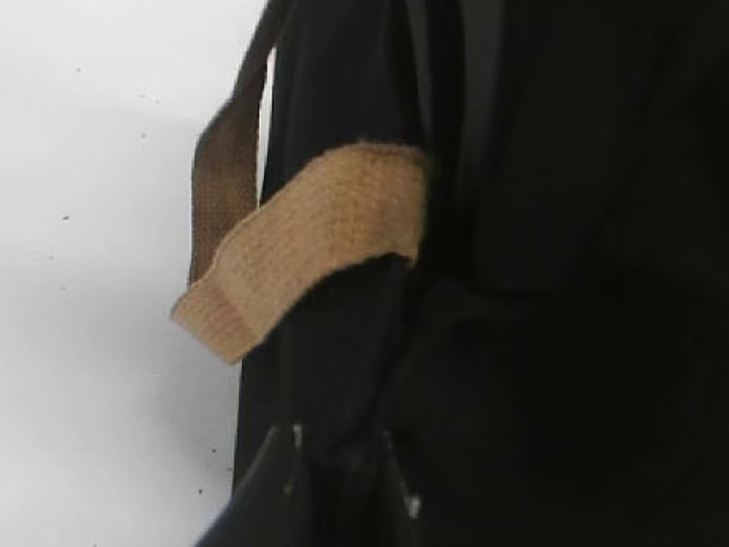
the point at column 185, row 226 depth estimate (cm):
36.6
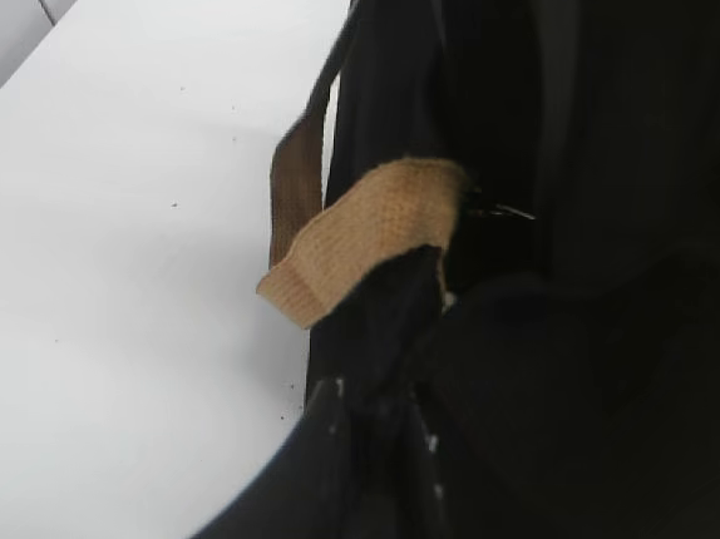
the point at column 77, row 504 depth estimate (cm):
29.2
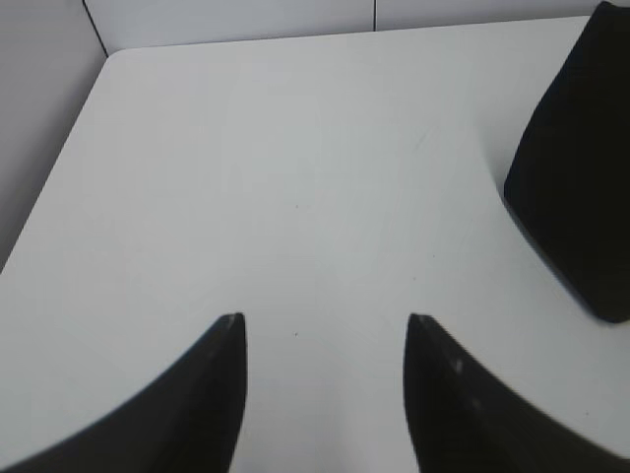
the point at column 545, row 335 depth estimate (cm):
38.0
